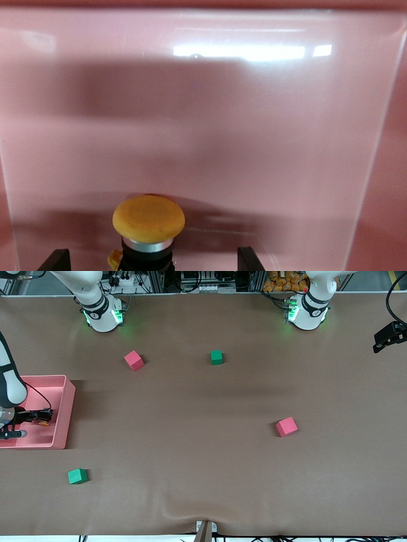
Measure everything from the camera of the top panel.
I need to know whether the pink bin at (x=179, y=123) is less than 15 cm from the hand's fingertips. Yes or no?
yes
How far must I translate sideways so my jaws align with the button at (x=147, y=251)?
left by 0.3 cm
